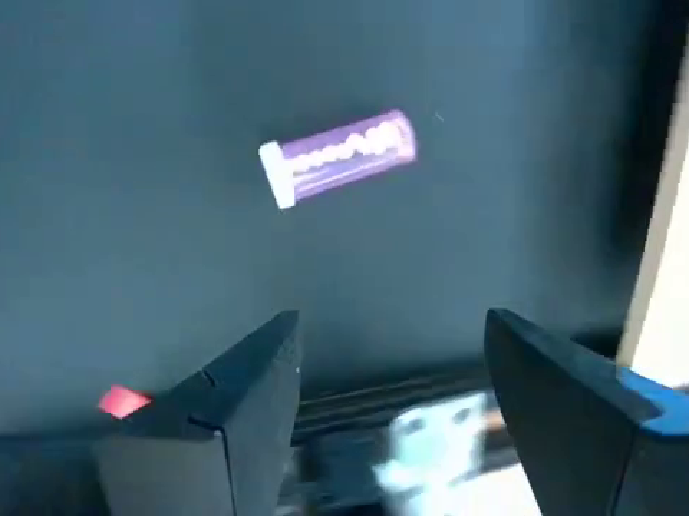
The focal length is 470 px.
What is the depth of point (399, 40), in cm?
19.8
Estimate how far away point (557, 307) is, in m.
0.278
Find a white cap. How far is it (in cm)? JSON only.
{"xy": [279, 171], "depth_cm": 19.0}
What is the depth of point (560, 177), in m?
0.243
